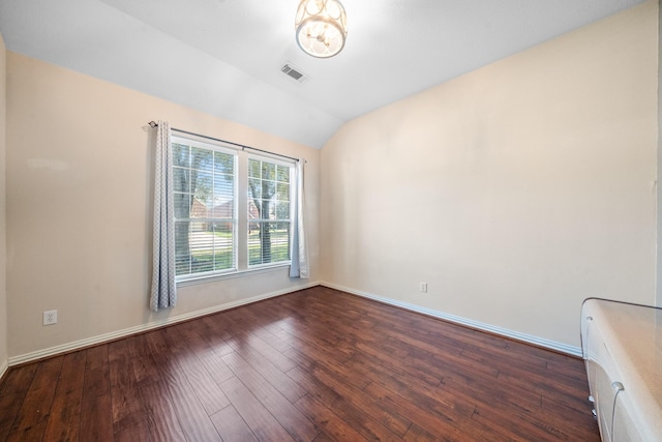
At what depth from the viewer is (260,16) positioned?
1876mm

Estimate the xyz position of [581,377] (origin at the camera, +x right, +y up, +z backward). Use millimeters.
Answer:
(1856, -1156, -1690)

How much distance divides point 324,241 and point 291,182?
1197 millimetres

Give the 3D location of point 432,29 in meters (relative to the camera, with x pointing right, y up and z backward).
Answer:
(0.89, 1.68, -2.00)

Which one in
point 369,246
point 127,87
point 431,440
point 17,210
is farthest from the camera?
point 369,246

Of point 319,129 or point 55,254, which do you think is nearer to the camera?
point 55,254

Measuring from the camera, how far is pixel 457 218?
2629mm

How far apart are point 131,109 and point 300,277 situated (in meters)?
3.00

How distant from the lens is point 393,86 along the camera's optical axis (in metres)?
2.82

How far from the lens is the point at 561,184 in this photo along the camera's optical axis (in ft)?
6.73

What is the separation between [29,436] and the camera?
123 cm

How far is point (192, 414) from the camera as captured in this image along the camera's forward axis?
1387 millimetres

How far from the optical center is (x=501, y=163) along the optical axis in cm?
234

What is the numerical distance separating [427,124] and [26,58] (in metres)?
3.84

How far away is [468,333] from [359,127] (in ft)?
10.1

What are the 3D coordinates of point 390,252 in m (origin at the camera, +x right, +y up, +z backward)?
(0.85, -0.44, -3.25)

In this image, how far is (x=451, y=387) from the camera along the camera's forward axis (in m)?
1.60

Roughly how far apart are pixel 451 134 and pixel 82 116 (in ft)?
12.3

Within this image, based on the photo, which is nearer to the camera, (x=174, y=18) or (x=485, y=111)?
(x=174, y=18)

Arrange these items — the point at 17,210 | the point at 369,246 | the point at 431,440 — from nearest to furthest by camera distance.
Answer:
the point at 431,440
the point at 17,210
the point at 369,246

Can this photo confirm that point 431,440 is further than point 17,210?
No

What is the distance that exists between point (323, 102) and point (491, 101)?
2.03 meters

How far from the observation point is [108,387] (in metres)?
1.60
